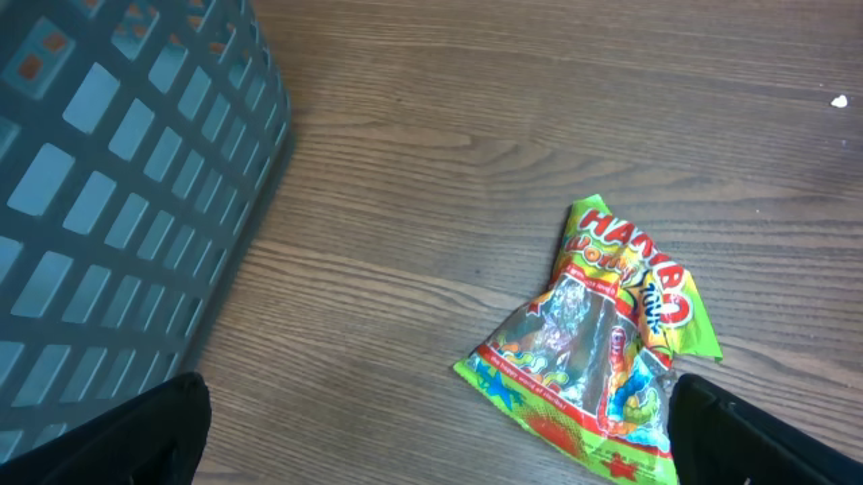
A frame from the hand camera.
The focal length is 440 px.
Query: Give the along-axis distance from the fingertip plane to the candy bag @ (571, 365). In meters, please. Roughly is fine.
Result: approx. 0.13 m
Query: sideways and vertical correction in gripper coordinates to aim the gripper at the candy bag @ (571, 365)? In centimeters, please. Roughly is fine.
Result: 8 cm right / 11 cm down
